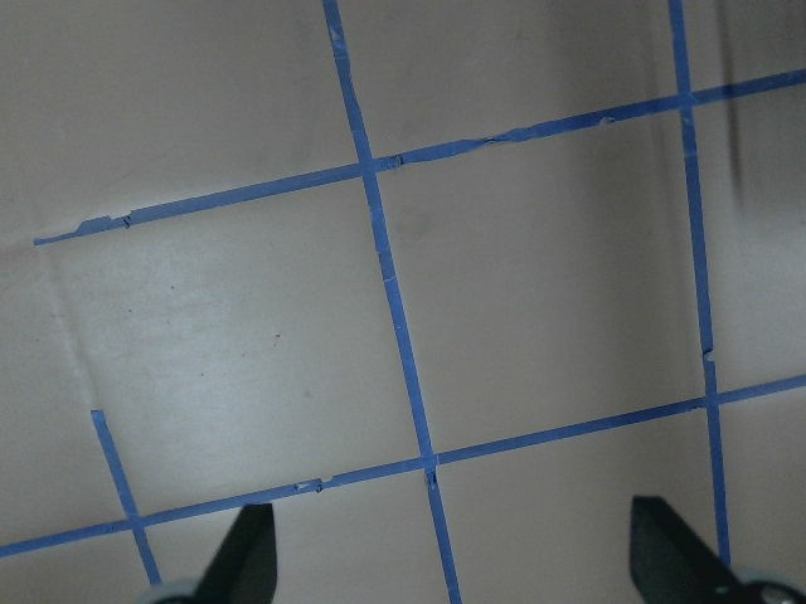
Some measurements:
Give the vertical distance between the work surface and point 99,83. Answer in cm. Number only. 0.0
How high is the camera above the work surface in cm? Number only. 43.7
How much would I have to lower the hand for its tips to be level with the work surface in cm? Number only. 29.5
